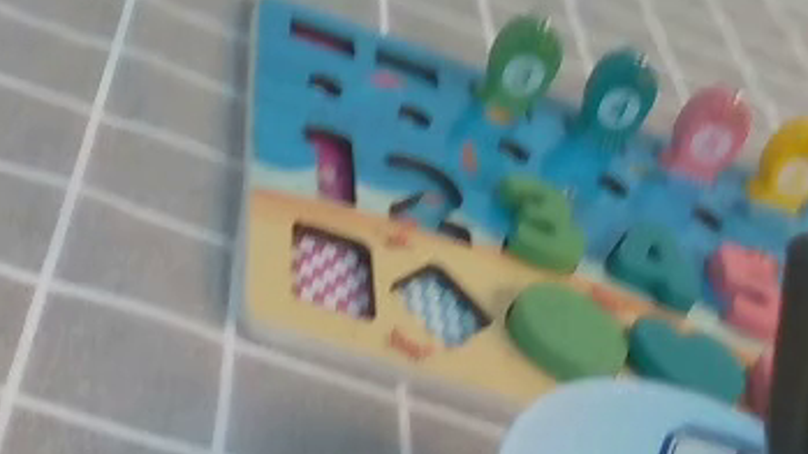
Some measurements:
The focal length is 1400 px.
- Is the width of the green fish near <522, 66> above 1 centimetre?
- Yes.
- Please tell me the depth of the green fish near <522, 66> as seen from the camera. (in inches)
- 20 inches.
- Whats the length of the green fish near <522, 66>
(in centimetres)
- 4 centimetres.
